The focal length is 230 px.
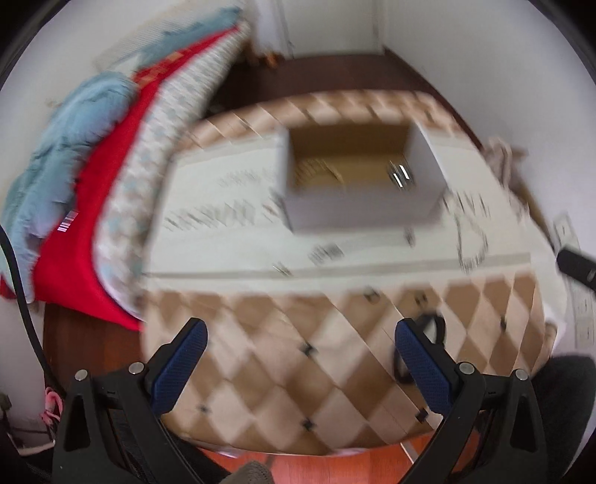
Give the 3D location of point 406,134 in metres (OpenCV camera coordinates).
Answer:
(0.143, -0.157, 0.252)

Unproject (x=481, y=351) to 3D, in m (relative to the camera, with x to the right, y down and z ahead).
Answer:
(0.205, 0.112, 0.179)

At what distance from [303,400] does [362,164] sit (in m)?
0.303

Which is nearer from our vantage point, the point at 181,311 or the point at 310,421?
the point at 310,421

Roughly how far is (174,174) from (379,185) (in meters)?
0.345

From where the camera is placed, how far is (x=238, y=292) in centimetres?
24.8

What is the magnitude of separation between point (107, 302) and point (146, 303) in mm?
161

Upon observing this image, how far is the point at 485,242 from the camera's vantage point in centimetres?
22.7

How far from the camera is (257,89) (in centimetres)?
126.5

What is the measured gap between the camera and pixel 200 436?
0.183 meters

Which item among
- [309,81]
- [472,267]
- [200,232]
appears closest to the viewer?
[472,267]

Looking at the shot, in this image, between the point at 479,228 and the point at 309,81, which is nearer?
the point at 479,228

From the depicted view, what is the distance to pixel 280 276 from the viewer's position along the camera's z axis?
249 millimetres

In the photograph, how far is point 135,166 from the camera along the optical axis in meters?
0.372

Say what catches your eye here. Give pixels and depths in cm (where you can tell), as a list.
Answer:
- black band (432, 327)
- looped silver chain (469, 238)
- cloth-covered table (334, 357): 20.8 cm
- open cardboard box (357, 216): 23.1 cm
- bed (92, 156)

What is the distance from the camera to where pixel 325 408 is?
188mm

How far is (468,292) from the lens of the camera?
209 millimetres

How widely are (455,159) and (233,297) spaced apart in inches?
15.15
